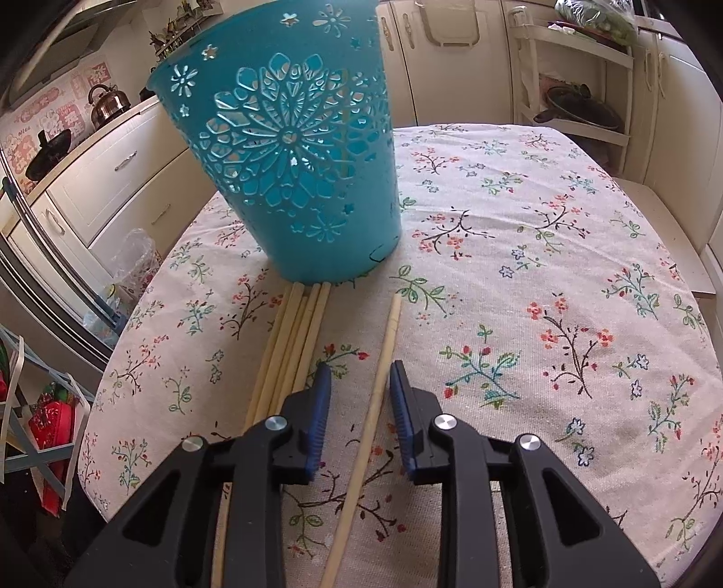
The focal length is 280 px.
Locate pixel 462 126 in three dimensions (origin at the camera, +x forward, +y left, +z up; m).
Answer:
(0.294, -0.131, 0.231)

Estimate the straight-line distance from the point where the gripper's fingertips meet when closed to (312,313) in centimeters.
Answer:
5.5

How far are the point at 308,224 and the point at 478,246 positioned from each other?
107 mm

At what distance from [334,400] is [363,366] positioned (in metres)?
0.022

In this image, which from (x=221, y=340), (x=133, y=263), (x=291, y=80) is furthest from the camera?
(x=133, y=263)

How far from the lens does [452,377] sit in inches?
4.74

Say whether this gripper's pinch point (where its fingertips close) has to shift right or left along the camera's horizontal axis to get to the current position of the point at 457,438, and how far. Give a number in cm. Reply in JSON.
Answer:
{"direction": "right", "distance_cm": 2.6}

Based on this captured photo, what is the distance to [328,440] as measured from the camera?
115mm

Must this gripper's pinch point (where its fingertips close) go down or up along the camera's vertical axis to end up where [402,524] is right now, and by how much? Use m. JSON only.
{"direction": "down", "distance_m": 0.052}

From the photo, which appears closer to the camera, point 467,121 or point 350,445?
point 350,445

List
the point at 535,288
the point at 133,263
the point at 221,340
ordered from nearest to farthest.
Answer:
the point at 535,288, the point at 221,340, the point at 133,263

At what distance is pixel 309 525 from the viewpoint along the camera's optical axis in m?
0.090

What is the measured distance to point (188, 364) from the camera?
6.31 inches

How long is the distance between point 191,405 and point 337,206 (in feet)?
0.478

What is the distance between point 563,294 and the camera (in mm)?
128

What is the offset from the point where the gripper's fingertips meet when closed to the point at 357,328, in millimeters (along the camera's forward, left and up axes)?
(22, 4, 22)

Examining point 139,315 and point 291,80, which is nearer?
point 291,80

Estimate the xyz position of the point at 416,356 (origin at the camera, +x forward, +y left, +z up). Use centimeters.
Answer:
(13.2, -2.6, -2.6)

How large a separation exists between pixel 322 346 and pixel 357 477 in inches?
2.85

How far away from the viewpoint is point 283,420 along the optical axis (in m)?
0.079

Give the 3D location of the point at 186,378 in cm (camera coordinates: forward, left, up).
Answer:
(15.4, 11.7, -5.0)

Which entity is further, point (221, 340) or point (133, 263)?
point (133, 263)

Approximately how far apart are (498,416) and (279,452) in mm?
90

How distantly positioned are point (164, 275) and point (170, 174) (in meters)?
1.202

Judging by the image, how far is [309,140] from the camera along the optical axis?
10.0 centimetres

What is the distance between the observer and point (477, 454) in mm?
63

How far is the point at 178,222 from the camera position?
43.88 inches
